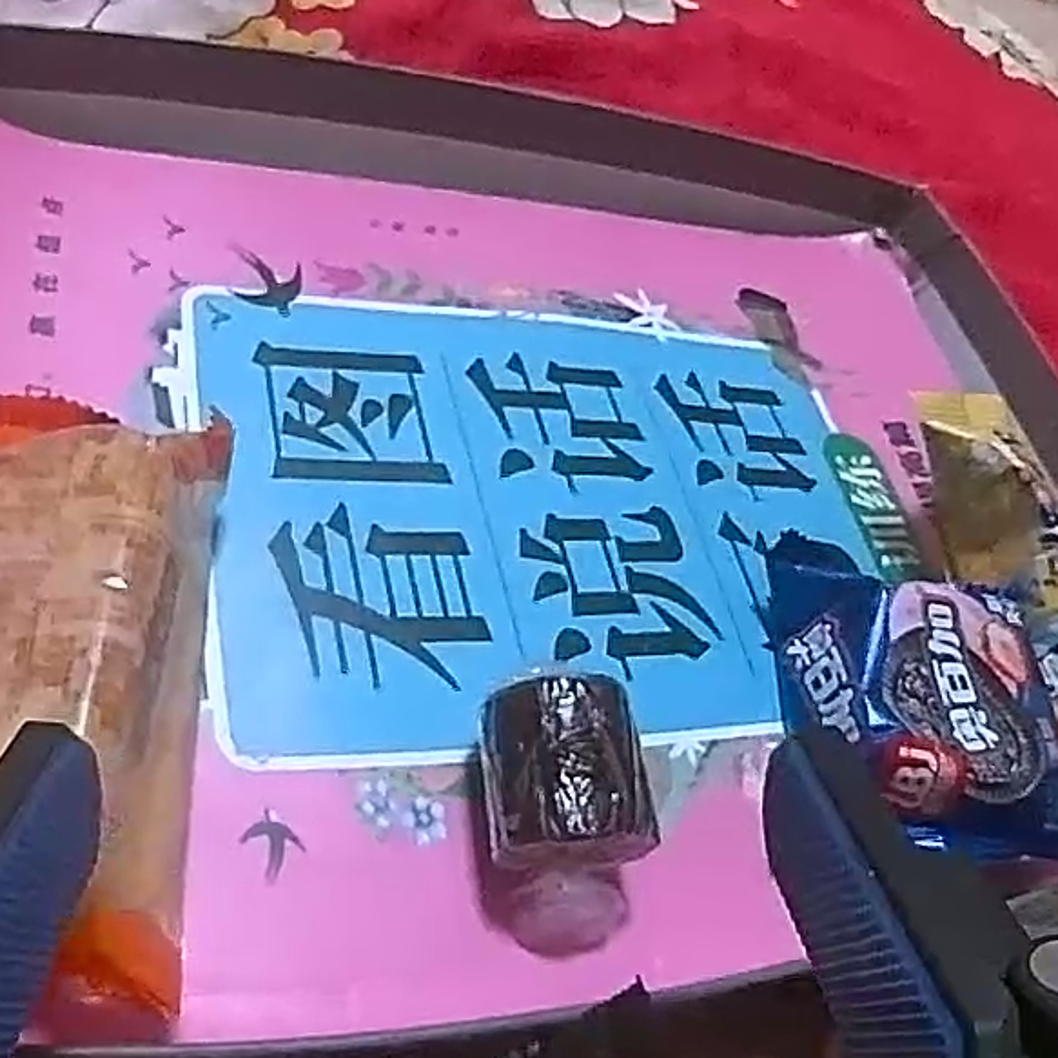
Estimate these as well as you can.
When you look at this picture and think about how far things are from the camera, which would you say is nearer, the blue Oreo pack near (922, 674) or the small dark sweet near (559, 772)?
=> small dark sweet
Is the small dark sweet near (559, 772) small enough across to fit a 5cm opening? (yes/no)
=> yes
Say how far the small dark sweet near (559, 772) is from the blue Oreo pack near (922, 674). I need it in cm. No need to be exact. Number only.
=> 9
